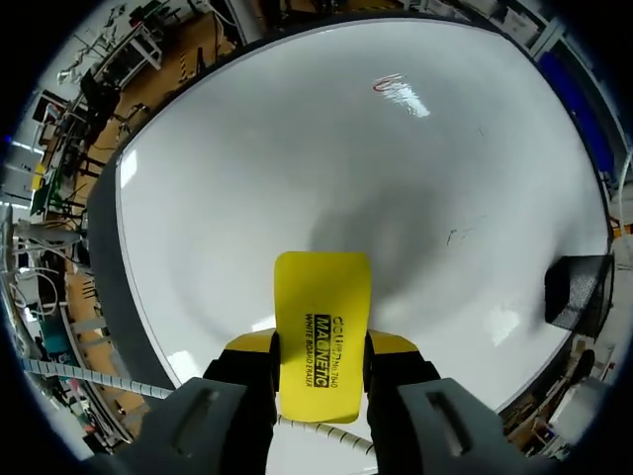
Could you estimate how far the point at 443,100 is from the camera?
155 mm.
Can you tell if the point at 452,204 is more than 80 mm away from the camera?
Yes.
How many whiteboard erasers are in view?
There is one whiteboard eraser in view.
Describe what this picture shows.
A gripper holds a yellow magnetic whiteboard eraser in front of a mostly clean whiteboard with a few red and dark marks and a black mesh holder at its right edge, with a cluttered workspace around it.
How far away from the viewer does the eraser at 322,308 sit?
92 mm.
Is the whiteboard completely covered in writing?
No, it's mostly blank with only a few small marks.
